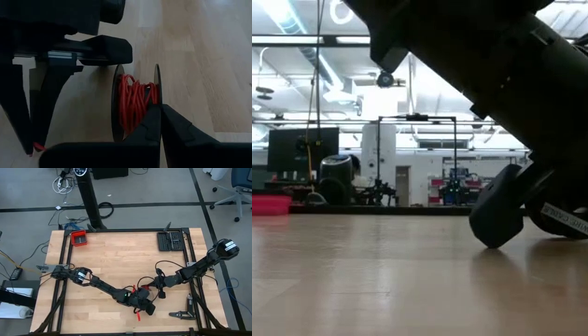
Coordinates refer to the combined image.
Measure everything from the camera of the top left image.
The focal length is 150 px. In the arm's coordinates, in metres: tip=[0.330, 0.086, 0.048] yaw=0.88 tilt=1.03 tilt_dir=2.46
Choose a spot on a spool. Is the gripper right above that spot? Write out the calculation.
Spool: at (117, 105)
Where the gripper would land: (157, 135)
Offset right in the image ≈ -0.033 m
Offset up in the image ≈ 0.007 m
Image right, in the arm's axes = (cos(yaw), sin(yaw)) = (cos(0.88), sin(0.88)) = (0.637, 0.771)
Image up, in the arm's axes = (-sin(yaw), cos(yaw)) = (-0.771, 0.637)
Move = offset right × image right + offset up × image up = -0.033 × (0.637, 0.771) + 0.007 × (-0.771, 0.637) = (-0.026, -0.021) m
New position = tip + move = (0.330, 0.086) + (-0.026, -0.021) = (0.304, 0.065) m
Distance to move = √((-0.026)² + (-0.021)²) = 0.033 m
Lined up (within 0.02 m)? 0.033 ≥ 0.02, so no
